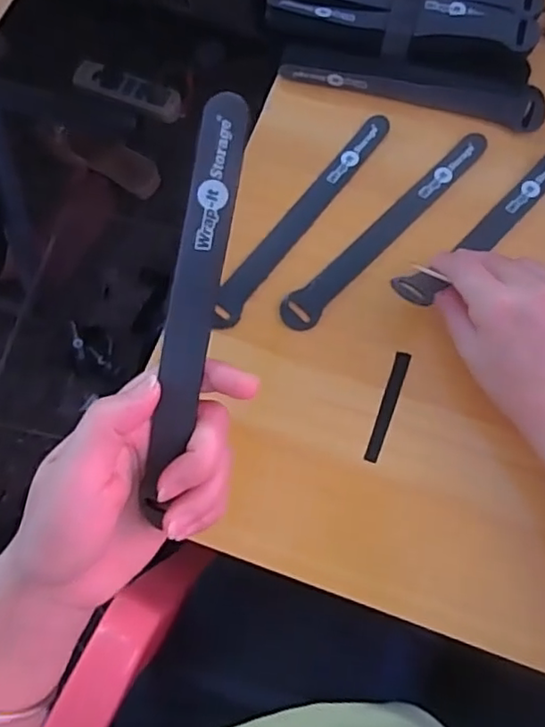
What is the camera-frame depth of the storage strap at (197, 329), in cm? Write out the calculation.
Edge pixels: (230, 93), (153, 522)
True size across the view: about 19.2 cm
Apparent size = sqrt((230 - 153)^2 + (522 - 93)^2) = 436 px
Focal length: about 600 px
Distance = focal length * true size / apparent size = 600 * 19.2 / 436 = 26.4 cm
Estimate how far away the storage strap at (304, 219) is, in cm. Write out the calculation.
Edge pixels: (381, 115), (213, 327)
True size across the view: about 18.9 cm
Apparent size = sqrt((381 - 213)^2 + (327 - 115)^2) = 270 px
Distance = focal length * true size / apparent size = 600 * 18.9 / 270 = 42.0 cm
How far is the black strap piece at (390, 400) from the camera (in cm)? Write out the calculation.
Edge pixels: (404, 352), (370, 462)
True size across the view: about 7.4 cm
Apparent size = sqrt((404 - 370)^2 + (462 - 352)^2) = 115 px
Distance = focal length * true size / apparent size = 600 * 7.4 / 115 = 38.6 cm
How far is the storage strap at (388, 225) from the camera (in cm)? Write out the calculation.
Edge pixels: (286, 326), (480, 133)
True size across the view: about 19.0 cm
Apparent size = sqrt((480 - 286)^2 + (326 - 133)^2) = 274 px
Distance = focal length * true size / apparent size = 600 * 19.0 / 274 = 41.6 cm
